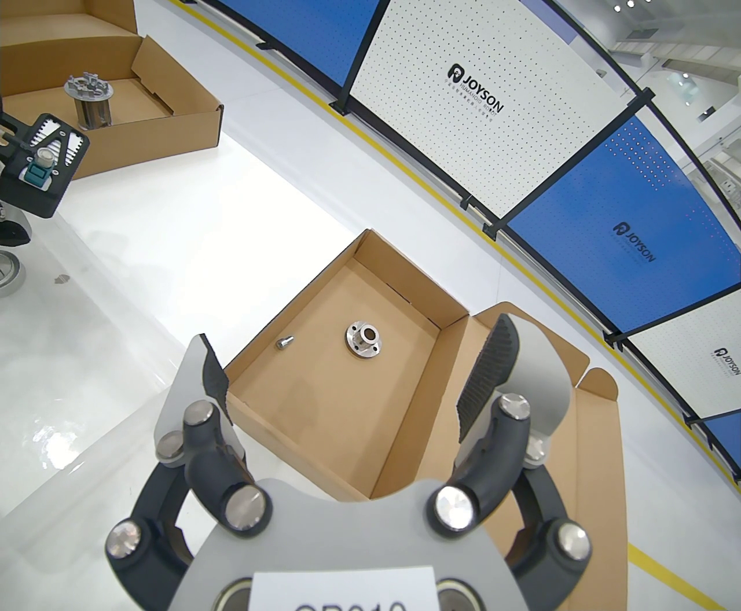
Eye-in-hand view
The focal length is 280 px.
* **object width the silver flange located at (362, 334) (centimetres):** 4.7
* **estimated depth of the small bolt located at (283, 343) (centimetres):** 33.3
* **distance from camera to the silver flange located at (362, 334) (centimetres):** 37.7
